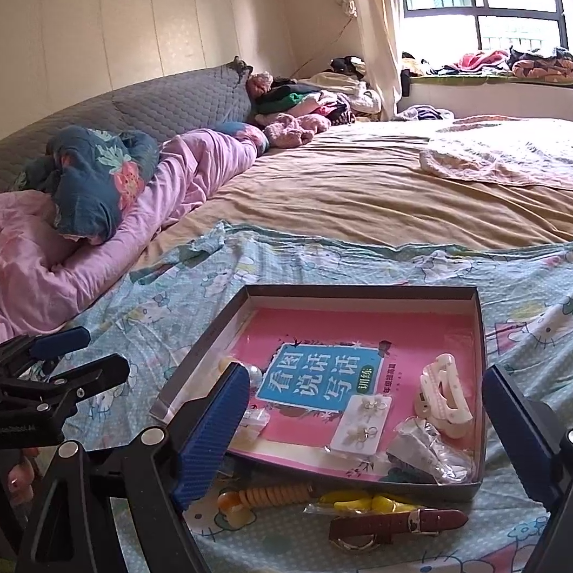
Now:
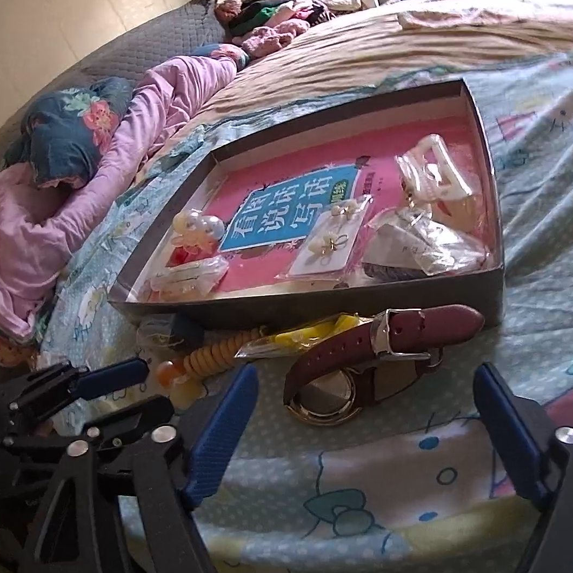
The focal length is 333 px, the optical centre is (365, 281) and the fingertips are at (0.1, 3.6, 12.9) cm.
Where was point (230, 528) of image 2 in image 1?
out of view
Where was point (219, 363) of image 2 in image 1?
[272, 501]
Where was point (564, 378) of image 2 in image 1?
[505, 538]
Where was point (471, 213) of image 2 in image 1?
[467, 432]
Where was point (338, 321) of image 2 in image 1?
[375, 499]
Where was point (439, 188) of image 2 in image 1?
[448, 410]
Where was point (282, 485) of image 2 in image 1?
out of view
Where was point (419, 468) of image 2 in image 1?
out of view
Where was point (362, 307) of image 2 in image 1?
[391, 491]
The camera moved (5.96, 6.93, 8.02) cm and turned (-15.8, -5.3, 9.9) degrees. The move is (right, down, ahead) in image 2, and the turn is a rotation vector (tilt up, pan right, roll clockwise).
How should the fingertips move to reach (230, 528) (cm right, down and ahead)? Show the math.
In image 1: out of view, so can't triangulate
Depth ≈ 11.7 cm
Right of the camera ≈ -6.5 cm
Down from the camera ≈ 11.9 cm
From the fingertips = (right, down, depth) - fingertips = (-6.5, 11.9, 11.7) - (0.1, 3.6, 12.9) = (-6.6, 8.3, -1.2) cm
If I closed now, would that point be between the fingertips? no
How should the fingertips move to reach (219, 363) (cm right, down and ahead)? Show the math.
In image 1: (272, 501)
Lens distortion: large, but it has little effect on this depth
With the camera's turn undone = (272, 501) rotated by (15.8, 5.3, -9.9) degrees = (340, 393)
Parallax in x = 340 - 219 = 121 px
Pixels from centre = 340 - 365 = -25 px
Depth = (focal length · move right - pixels from centre · move ahead) / parallax = (333 · 5.96 - (-25) · 8.02) / 121 = (1984.68 - (-200.5)) / 121 = 2185.18 / 121 = 18.1 cm
Right of the camera ≈ -8.7 cm
Down from the camera ≈ 4.9 cm
From the fingertips = (right, down, depth) - fingertips = (-8.7, 4.9, 18.1) - (0.1, 3.6, 12.9) = (-8.8, 1.3, 5.2) cm
If I closed now, would that point be between the fingertips? no
